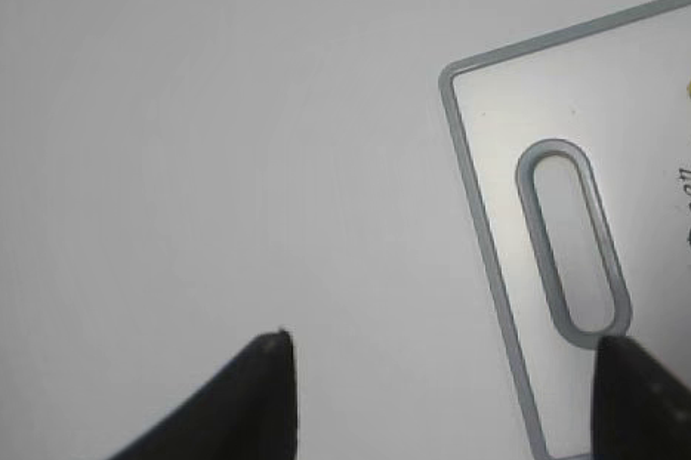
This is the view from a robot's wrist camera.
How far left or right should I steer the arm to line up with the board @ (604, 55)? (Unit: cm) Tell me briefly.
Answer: About 8.8 cm right.
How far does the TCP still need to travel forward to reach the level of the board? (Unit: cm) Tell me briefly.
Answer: Roughly 28.2 cm.
